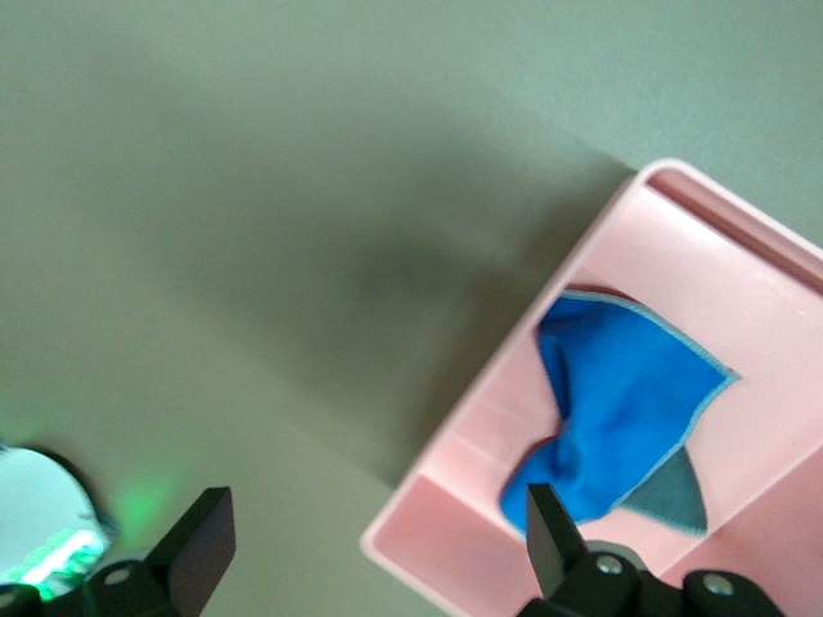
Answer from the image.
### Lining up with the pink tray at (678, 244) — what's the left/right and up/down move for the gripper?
Roughly 190 millimetres right and 84 millimetres up.

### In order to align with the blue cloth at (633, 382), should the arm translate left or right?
Right for the blue cloth at (633, 382).

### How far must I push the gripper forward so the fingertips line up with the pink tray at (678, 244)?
Around 178 millimetres forward.

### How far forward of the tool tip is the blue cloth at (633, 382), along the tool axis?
179 millimetres ahead.

